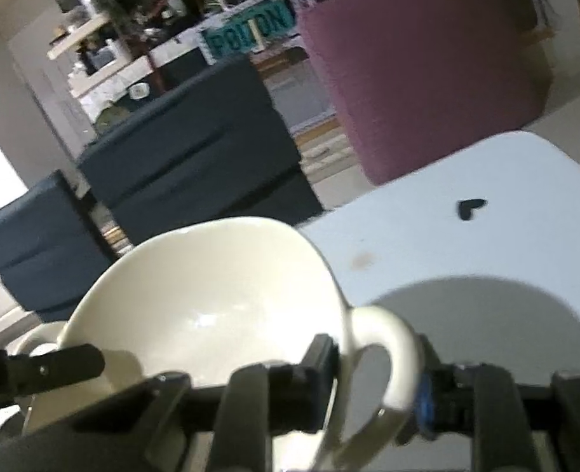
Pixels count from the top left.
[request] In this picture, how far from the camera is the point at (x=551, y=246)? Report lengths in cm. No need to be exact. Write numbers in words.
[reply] Twenty-nine centimetres
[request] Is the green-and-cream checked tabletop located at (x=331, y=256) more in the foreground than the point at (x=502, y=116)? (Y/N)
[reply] Not in view
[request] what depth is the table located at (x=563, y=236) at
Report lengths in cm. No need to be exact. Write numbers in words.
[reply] Twenty-nine centimetres
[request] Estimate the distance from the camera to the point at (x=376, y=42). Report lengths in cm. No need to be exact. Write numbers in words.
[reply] One hundred fifty-four centimetres
